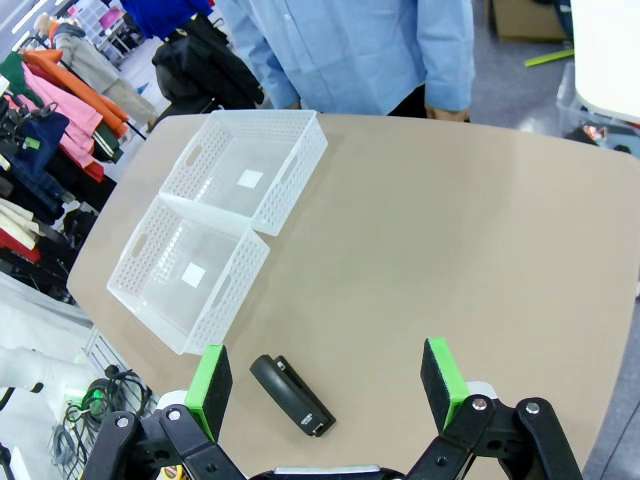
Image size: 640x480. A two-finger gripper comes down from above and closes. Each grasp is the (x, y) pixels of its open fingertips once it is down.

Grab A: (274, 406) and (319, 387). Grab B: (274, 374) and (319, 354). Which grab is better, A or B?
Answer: A

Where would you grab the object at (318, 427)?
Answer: [[275, 410], [308, 375]]

